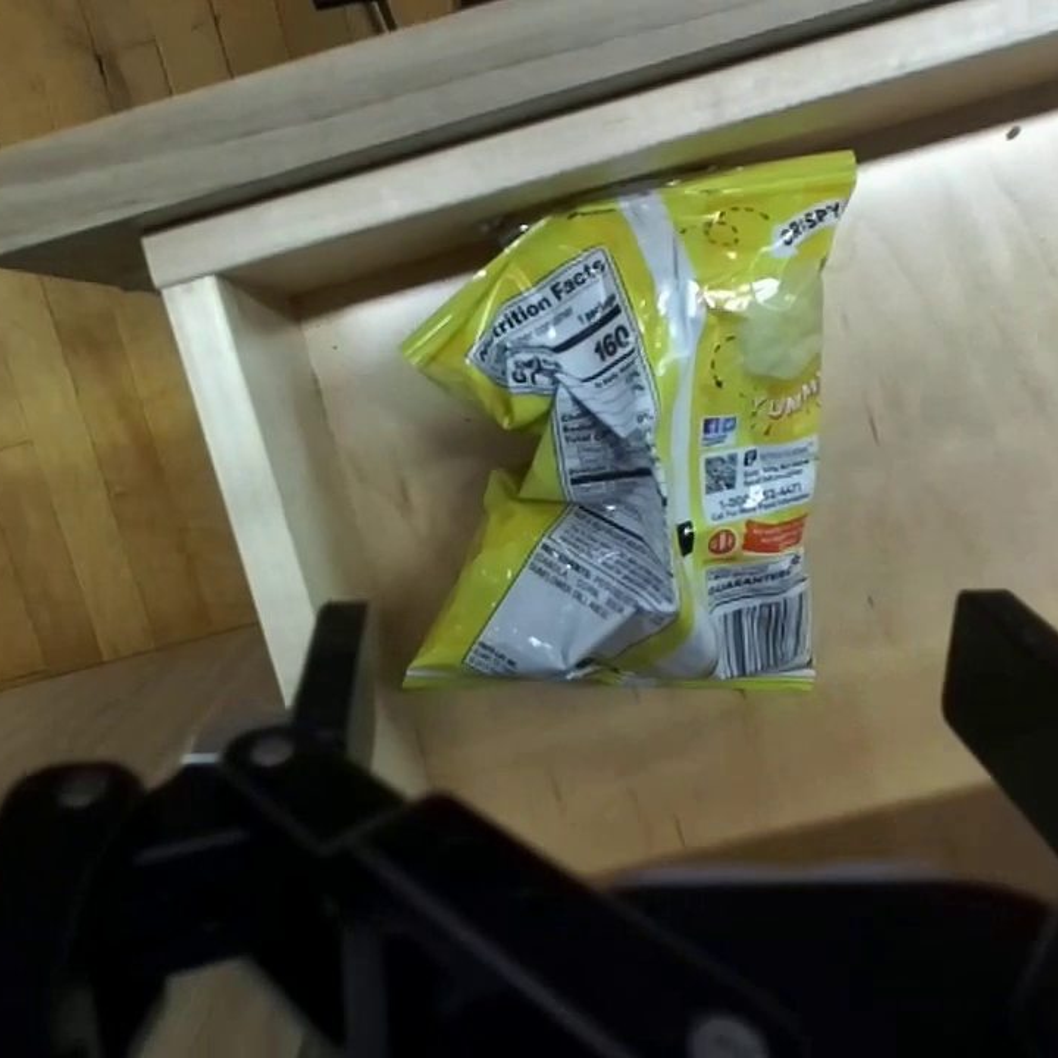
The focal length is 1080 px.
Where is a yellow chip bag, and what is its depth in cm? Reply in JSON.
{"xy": [629, 335], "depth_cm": 25.6}
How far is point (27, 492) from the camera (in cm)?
106.6
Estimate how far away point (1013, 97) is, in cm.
30.0
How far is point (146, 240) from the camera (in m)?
0.23
